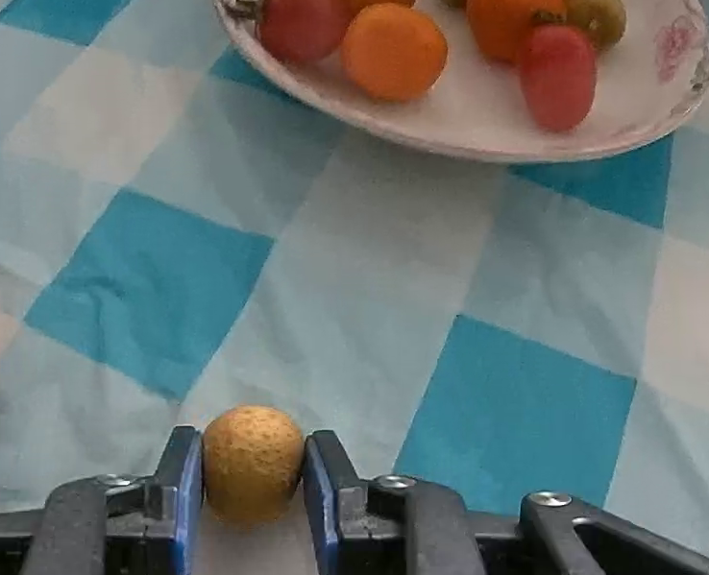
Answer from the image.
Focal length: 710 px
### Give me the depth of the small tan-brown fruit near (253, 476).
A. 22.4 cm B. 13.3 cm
B

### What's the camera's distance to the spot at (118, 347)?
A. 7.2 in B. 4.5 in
A

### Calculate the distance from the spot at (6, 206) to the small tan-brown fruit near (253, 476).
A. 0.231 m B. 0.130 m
B

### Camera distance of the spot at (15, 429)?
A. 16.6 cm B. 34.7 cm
A

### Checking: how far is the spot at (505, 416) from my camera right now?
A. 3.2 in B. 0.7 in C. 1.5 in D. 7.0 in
D

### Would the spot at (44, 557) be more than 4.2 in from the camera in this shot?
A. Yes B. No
B

